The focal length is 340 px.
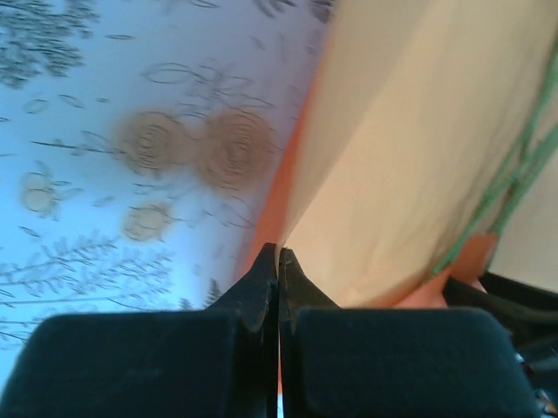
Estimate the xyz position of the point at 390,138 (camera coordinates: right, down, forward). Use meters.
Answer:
(0.076, -0.047, 0.225)

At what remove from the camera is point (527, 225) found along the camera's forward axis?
14.80 inches

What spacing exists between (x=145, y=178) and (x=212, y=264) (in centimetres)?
6.1

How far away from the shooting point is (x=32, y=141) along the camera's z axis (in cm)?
13.3

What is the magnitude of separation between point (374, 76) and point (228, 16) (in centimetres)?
9.6

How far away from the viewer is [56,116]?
0.134m

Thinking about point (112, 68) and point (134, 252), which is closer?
point (112, 68)

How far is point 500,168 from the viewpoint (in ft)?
1.001

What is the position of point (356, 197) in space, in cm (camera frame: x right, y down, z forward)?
(5.3, -0.8, 22.7)

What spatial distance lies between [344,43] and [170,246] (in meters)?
0.145

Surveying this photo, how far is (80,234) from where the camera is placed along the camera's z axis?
0.152m

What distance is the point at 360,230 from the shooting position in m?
0.238

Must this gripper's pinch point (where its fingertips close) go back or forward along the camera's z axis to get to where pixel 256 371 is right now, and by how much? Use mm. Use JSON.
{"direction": "back", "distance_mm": 96}

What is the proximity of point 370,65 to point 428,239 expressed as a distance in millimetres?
154

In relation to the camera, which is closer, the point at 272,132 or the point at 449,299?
the point at 272,132

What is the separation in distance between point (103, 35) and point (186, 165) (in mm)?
63

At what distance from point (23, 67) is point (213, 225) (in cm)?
10.4

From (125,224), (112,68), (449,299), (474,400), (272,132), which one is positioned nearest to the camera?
(474,400)

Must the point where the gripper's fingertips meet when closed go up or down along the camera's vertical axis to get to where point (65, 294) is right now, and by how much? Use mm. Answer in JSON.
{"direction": "down", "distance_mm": 21}

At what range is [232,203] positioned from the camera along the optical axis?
0.185 m

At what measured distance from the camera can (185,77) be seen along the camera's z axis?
0.501ft

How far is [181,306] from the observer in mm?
190

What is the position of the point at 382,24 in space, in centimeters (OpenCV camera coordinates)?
(6.2, -10.7, 19.6)

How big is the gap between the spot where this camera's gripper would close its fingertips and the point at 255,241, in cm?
5.3

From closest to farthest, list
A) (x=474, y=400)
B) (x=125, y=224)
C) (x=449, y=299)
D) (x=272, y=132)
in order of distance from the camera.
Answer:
(x=474, y=400)
(x=125, y=224)
(x=272, y=132)
(x=449, y=299)

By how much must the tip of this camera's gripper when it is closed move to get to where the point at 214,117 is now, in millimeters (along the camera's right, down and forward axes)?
(-31, -63, 16)

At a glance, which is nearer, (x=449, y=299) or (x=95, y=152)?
(x=95, y=152)
